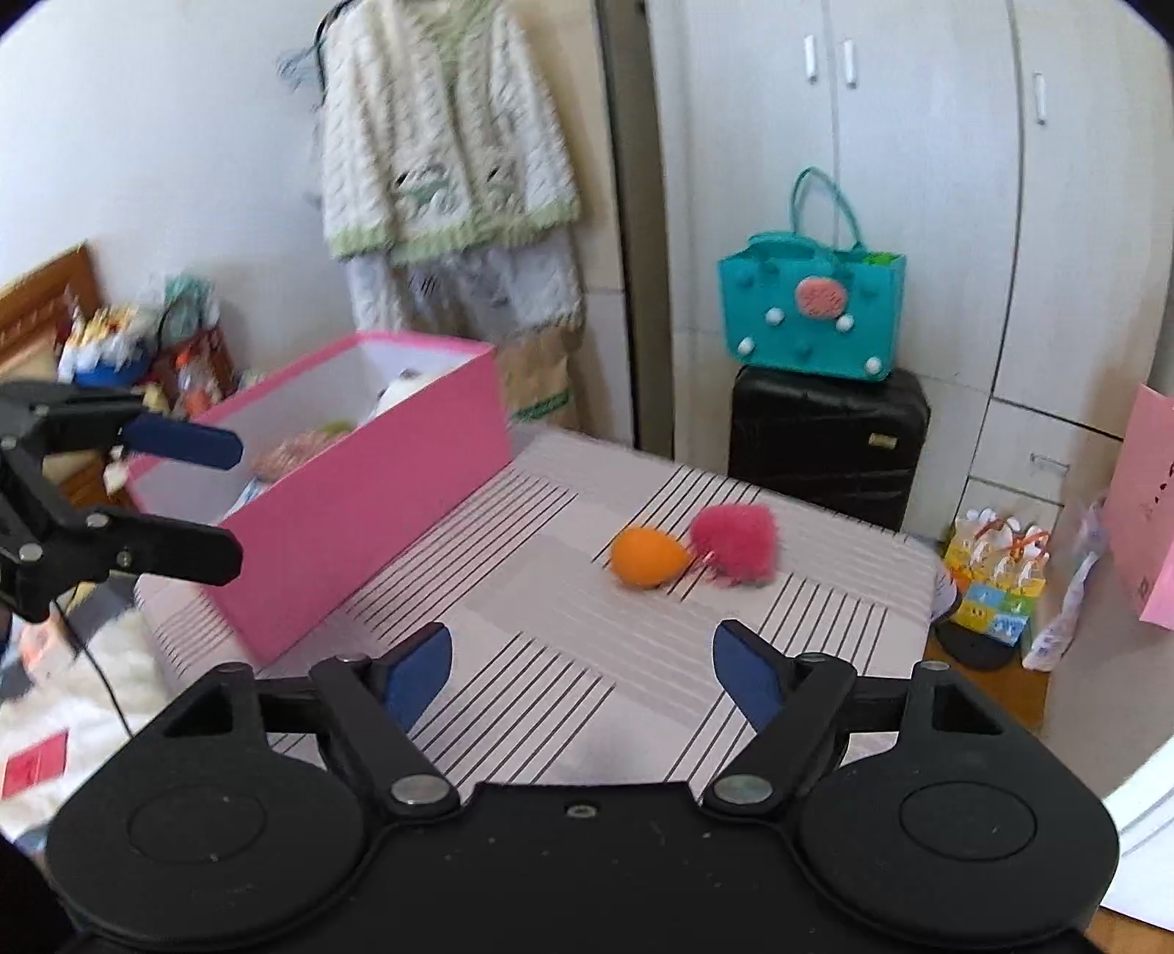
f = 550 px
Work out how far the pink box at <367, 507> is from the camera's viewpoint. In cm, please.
Around 37.0 centimetres
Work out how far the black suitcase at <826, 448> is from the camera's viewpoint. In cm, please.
Around 87.2 centimetres
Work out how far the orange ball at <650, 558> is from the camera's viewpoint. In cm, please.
Around 34.7 centimetres
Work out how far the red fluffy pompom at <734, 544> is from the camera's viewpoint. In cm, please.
Around 34.2 centimetres
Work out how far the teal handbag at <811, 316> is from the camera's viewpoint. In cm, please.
Around 78.9 centimetres
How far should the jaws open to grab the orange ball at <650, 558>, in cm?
Around 5.1 centimetres
